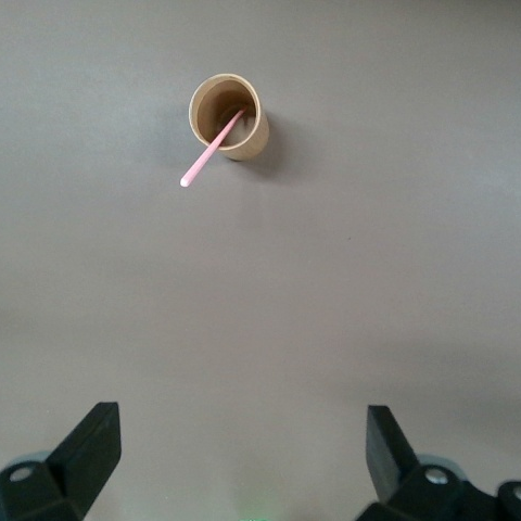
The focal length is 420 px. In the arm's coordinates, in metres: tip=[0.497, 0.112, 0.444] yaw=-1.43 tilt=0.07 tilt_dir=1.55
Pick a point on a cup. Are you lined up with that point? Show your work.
Cup: at (223, 94)
Spot straight below the gripper: (286, 271)
Error right in the image ≈ -0.075 m
Error up in the image ≈ 0.228 m
Image right, in the arm's axes = (cos(yaw), sin(yaw)) = (cos(-1.43), sin(-1.43)) = (0.140, -0.990)
Image up, in the arm's axes = (-sin(yaw), cos(yaw)) = (0.990, 0.140)
Move = error right · image right + error up · image up = -0.075 · (0.140, -0.990) + 0.228 · (0.990, 0.140) = (0.215, 0.106) m
New position = tip + move = (0.497, 0.112) + (0.215, 0.106) = (0.712, 0.218) m
Distance to move = √(0.215² + 0.106²) = 0.240 m
Lined up (within 0.02 m)? 0.240 ≥ 0.02, so no
